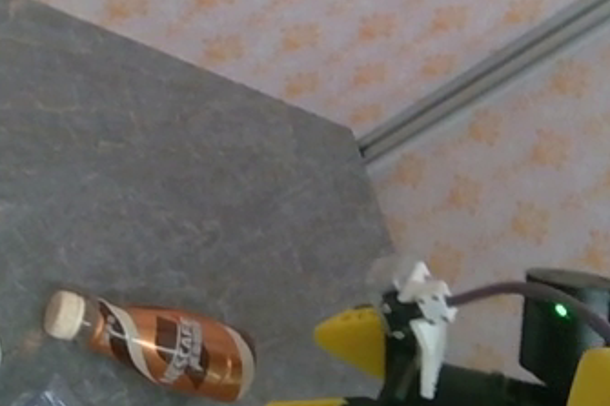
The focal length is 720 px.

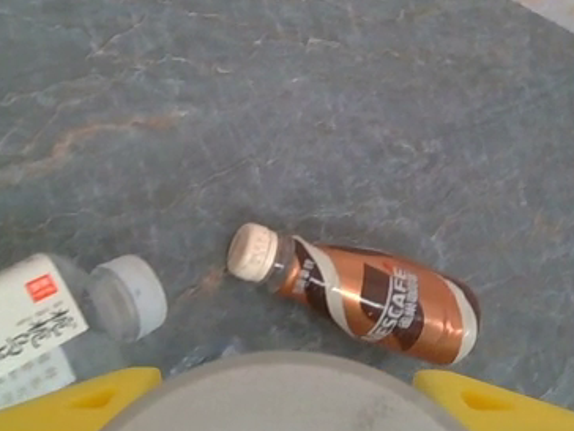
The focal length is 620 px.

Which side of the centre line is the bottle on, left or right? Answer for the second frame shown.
right

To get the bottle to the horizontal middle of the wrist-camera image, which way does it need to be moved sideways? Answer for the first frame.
right

